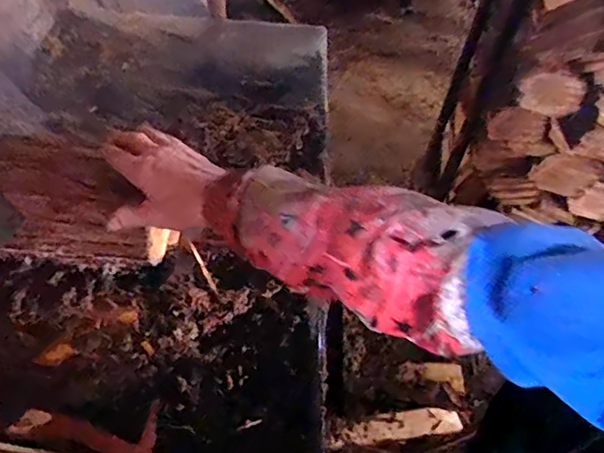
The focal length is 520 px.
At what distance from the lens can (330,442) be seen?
1.297 meters

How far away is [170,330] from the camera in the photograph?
23.93 inches

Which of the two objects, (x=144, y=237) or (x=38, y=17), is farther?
(x=38, y=17)

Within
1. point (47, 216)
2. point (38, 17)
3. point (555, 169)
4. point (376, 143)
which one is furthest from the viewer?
point (376, 143)

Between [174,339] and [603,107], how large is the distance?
3.189ft

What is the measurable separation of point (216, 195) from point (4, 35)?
616mm

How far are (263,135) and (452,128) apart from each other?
93.4cm

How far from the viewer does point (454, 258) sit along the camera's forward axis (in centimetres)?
38.5

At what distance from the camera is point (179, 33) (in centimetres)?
104.0

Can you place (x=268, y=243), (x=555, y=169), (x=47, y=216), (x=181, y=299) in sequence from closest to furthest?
(x=268, y=243), (x=47, y=216), (x=181, y=299), (x=555, y=169)

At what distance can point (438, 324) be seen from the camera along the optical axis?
0.408 meters

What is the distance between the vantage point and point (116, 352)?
22.98 inches

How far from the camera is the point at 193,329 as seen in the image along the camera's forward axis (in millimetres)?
615

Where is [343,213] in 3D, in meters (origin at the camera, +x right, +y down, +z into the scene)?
(0.034, -0.010, 0.429)

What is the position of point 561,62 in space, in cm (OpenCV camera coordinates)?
(51.1, -32.3, 104.3)

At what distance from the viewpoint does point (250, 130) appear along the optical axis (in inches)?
34.00

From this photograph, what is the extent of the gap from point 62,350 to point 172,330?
12.2 centimetres

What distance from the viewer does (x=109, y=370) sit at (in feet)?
1.886

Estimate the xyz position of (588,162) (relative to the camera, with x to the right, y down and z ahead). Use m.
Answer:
(0.643, -0.144, 1.193)

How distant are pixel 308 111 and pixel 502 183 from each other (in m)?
0.642

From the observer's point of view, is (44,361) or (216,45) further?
(216,45)

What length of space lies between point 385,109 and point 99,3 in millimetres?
1349

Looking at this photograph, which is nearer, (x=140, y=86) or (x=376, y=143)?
(x=140, y=86)
